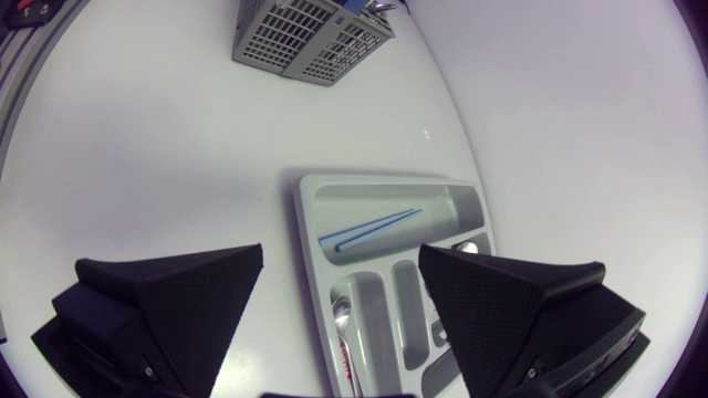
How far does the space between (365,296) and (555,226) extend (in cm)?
55.3

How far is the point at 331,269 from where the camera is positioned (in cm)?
19.7

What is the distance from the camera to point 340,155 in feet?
0.978

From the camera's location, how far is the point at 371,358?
0.219 m

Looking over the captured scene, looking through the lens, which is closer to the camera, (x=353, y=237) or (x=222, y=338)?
(x=222, y=338)

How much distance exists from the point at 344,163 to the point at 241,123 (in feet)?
0.421

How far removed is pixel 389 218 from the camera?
0.311 meters

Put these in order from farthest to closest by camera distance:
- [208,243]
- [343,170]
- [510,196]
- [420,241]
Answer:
1. [510,196]
2. [420,241]
3. [343,170]
4. [208,243]

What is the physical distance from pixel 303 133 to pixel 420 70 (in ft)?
1.624

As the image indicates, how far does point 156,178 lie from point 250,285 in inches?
5.40

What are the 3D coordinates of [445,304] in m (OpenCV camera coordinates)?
(0.035, 0.041, 0.076)

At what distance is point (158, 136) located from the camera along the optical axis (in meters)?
0.167

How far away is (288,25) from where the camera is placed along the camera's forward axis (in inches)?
8.37

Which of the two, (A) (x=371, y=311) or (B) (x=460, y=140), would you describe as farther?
(B) (x=460, y=140)

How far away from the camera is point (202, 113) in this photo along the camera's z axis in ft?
0.657

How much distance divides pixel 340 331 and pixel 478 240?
1.029 feet

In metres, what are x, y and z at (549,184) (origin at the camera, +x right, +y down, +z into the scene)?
(0.518, -0.006, 0.480)

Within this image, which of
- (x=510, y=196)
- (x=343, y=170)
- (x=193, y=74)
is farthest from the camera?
(x=510, y=196)

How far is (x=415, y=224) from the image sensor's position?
34.9 centimetres

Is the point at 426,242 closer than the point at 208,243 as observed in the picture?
No

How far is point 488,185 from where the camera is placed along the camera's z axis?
620 millimetres

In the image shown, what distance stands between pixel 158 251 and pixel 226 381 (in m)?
0.114

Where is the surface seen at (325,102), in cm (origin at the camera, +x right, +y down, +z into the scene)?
(-2.3, -10.9, 31.3)
